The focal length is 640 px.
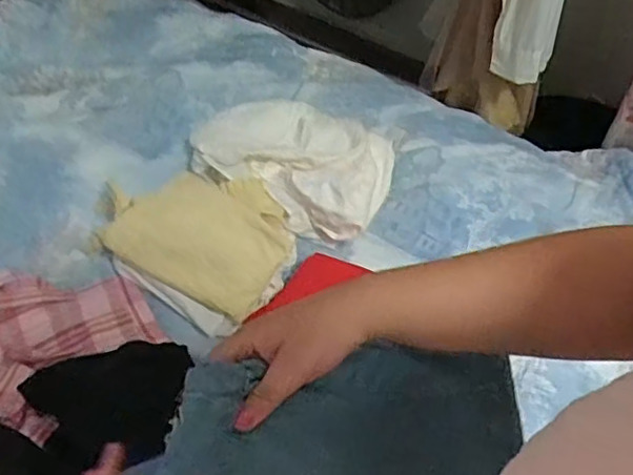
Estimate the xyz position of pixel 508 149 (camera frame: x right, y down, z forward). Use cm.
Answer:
(32.4, -14.8, 107.9)

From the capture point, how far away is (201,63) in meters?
1.153

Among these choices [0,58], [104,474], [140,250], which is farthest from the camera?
[0,58]

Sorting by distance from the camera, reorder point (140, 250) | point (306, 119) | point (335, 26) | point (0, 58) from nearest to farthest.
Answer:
point (140, 250), point (306, 119), point (0, 58), point (335, 26)

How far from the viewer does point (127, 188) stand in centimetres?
106.5

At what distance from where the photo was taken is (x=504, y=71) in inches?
40.03

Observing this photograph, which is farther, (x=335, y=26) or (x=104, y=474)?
(x=335, y=26)

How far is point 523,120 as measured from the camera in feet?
3.907

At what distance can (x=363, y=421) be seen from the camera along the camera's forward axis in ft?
1.422

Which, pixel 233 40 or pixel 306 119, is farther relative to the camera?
pixel 233 40

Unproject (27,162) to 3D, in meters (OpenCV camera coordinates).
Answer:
(-0.491, -0.128, 1.085)

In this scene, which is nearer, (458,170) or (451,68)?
(458,170)

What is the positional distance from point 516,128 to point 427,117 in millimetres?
221

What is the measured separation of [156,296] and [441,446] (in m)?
0.583

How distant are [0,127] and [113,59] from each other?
22.8cm

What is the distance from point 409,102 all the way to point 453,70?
133 mm

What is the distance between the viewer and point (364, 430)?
1.410 feet

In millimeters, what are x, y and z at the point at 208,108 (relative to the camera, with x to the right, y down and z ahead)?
(-188, -225, 1114)

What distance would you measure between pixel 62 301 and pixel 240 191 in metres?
0.303

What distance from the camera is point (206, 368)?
36.5 centimetres

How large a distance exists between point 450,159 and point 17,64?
2.568 feet

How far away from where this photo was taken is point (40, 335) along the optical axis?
0.898 m

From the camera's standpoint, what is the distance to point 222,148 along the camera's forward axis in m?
1.013
